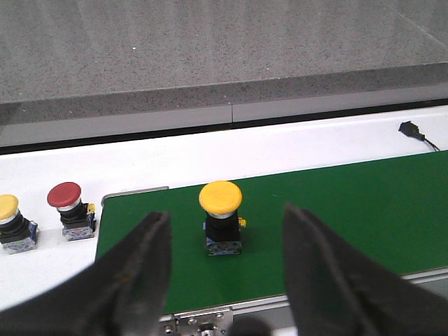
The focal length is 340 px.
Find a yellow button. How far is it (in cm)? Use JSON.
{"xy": [221, 196], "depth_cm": 30.1}
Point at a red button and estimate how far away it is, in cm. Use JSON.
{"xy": [66, 192], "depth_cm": 40.9}
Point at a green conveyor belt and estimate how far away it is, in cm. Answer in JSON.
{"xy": [386, 206], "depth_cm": 38.1}
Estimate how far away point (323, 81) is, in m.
0.56
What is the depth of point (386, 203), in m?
0.38
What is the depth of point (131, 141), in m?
0.59
